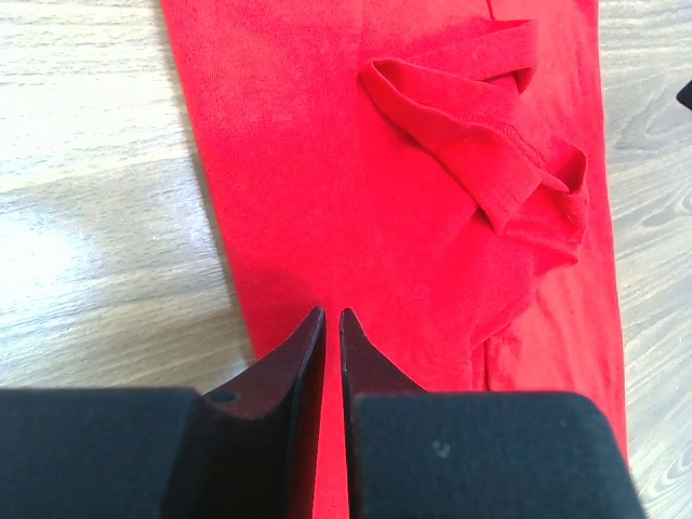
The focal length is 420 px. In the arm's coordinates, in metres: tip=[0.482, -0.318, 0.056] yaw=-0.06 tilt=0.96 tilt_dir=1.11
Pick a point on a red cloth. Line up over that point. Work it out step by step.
Red cloth: at (397, 150)
Going straight down, the gripper lands at: (301, 309)
Error right in the image ≈ 0.046 m
Error up in the image ≈ 0.069 m
Image right, in the arm's axes = (cos(yaw), sin(yaw)) = (cos(-0.06), sin(-0.06)) = (0.998, -0.060)
Image up, in the arm's axes = (-sin(yaw), cos(yaw)) = (0.060, 0.998)
Move = error right × image right + error up × image up = 0.046 × (0.998, -0.060) + 0.069 × (0.060, 0.998) = (0.050, 0.066) m
New position = tip + move = (0.482, -0.318) + (0.050, 0.066) = (0.532, -0.252) m
Length of the move = √(0.050² + 0.066²) = 0.083 m
Already lined up (within 0.02 m)? 0.083 ≥ 0.02, so no
